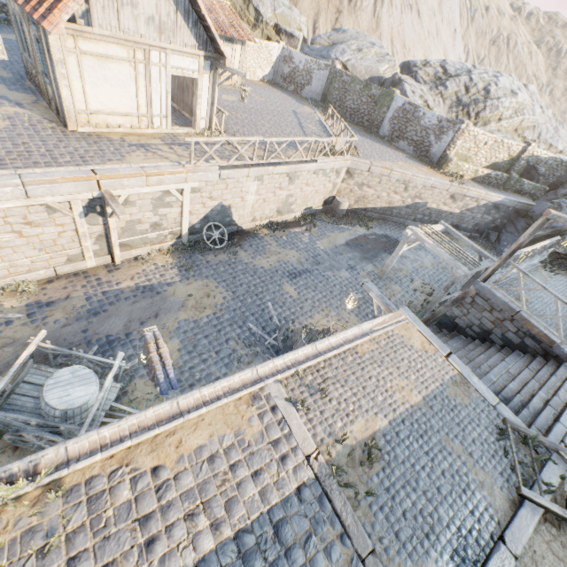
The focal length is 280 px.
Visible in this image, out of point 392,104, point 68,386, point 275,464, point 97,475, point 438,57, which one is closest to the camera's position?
point 97,475

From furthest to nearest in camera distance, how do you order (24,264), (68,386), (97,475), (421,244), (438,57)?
(438,57) → (421,244) → (24,264) → (68,386) → (97,475)

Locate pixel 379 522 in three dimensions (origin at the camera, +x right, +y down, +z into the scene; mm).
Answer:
(1473, 3658, 4344)

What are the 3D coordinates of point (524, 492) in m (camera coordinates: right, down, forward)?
(4.30, 3.73, 5.07)

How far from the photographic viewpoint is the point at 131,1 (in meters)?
9.12

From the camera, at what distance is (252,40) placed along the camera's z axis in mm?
20422

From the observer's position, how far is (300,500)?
4.25m

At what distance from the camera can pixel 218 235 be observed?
13.6m

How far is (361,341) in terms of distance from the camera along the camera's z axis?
6.79 metres

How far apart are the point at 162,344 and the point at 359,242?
1370 cm

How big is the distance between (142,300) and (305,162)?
33.5 ft

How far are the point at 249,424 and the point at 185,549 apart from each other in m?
1.70

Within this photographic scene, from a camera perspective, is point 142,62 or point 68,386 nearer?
point 68,386

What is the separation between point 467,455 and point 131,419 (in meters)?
6.14

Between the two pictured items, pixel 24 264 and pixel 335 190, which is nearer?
pixel 24 264

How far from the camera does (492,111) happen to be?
24.5m

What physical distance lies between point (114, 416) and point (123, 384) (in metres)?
0.80

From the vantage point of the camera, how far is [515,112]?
2578 cm

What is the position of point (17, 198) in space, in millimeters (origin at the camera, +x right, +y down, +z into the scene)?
(-7142, -2270, 7605)

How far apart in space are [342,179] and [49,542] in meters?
18.3

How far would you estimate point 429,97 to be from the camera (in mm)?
24156

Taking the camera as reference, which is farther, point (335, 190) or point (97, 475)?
point (335, 190)

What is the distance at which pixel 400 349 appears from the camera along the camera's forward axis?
7.04 metres
